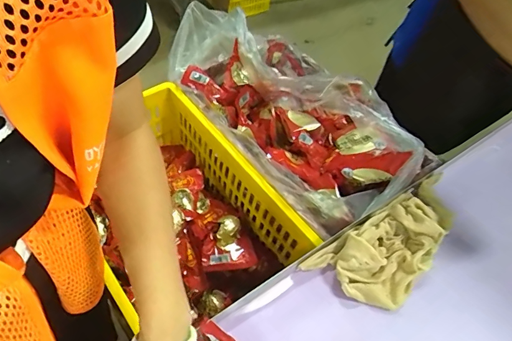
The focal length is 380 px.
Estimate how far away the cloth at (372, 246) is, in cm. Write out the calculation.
Opposite edges: (298, 268), (440, 172)
Actual span ≈ 25.2 cm
Apparent span = √((440 - 298)² + (268 - 172)²) = 171 px
Distance = focal length · actual span / apparent span = 380 · 25.2 / 171 = 56.0 cm
